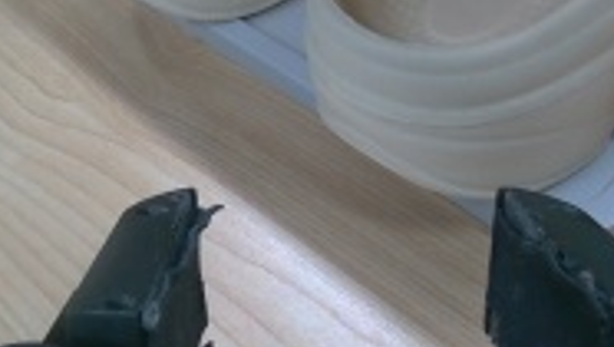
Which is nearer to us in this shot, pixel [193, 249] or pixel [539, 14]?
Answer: Pixel [193, 249]
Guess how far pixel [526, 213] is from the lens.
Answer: 0.094 m
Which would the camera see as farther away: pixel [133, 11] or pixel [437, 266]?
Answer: Pixel [133, 11]
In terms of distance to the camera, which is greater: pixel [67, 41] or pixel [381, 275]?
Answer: Pixel [67, 41]
